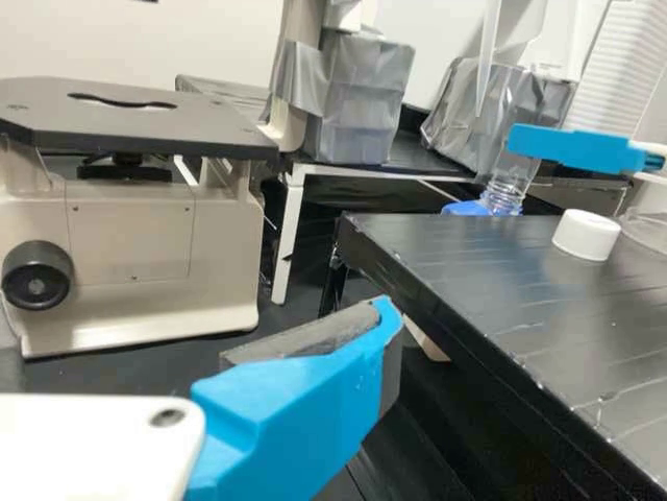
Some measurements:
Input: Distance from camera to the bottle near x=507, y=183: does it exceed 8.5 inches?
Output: yep
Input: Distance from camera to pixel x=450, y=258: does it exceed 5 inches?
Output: yep
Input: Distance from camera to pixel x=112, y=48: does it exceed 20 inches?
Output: yep
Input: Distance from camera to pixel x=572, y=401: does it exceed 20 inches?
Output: nope
